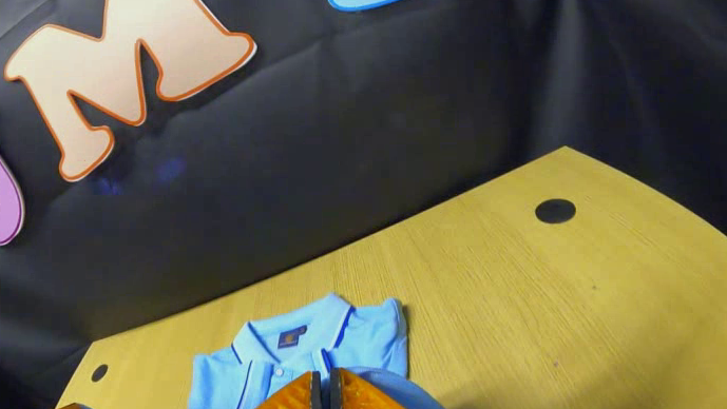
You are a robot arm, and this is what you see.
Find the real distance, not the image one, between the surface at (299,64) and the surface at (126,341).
Approx. 62.4 cm.
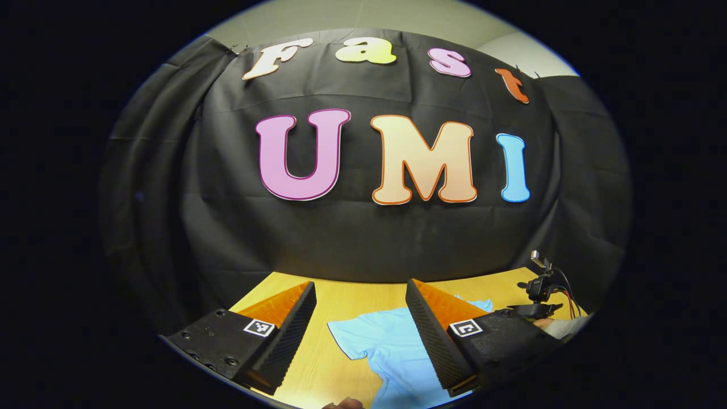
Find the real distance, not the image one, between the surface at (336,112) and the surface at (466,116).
Approx. 42.5 cm.
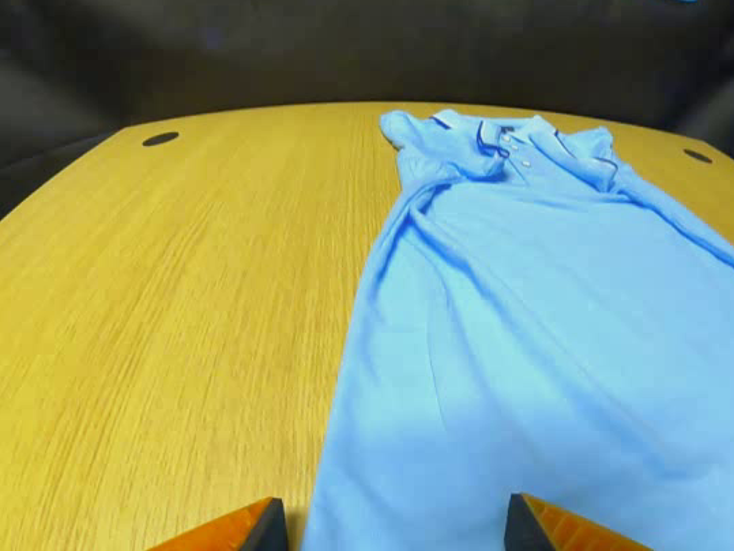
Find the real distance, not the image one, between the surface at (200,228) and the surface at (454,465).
Approx. 26.9 cm.
